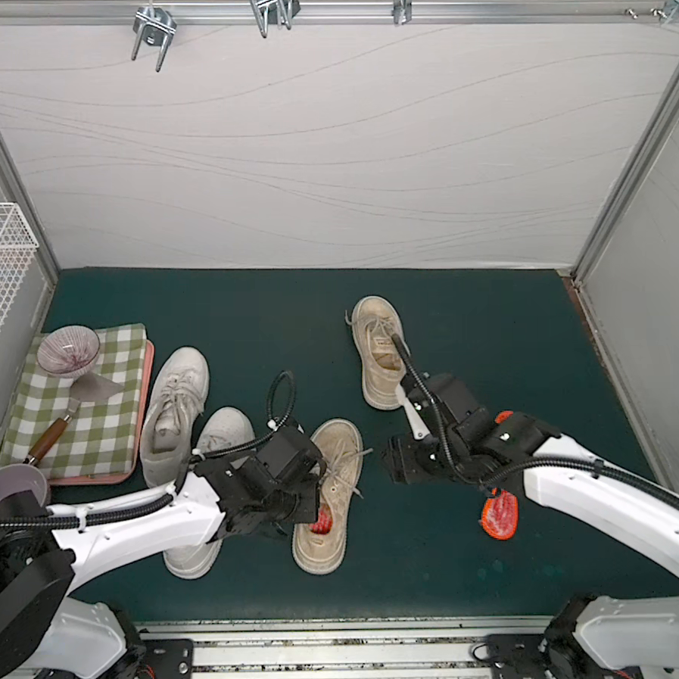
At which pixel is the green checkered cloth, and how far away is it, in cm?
(102, 437), 97.5 cm
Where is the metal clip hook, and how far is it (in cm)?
(402, 6), 79.4 cm
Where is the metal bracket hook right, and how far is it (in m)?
(678, 5), 0.775 m
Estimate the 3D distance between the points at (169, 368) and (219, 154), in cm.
41.7
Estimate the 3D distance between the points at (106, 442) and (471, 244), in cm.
83.9
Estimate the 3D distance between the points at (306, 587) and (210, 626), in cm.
15.3
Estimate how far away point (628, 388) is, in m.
1.107
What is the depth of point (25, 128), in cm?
99.0
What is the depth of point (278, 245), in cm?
119.0
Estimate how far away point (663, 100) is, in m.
0.954
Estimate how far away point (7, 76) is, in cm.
92.0
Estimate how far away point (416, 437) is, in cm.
75.0
